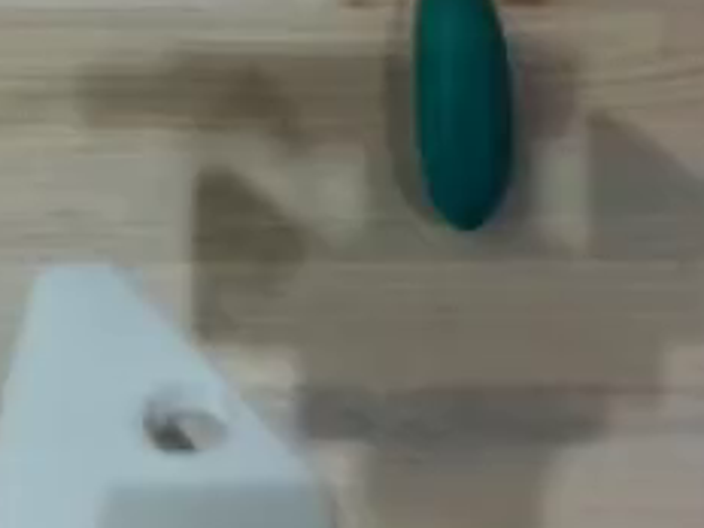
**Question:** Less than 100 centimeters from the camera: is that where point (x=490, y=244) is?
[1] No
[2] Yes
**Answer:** 2

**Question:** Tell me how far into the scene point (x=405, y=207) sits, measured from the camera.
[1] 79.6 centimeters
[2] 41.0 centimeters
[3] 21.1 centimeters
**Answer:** 2

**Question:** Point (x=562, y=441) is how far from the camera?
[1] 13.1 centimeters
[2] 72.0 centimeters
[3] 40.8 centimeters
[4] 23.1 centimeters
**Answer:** 3

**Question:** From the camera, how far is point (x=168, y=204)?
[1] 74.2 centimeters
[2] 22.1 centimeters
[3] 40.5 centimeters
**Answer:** 3

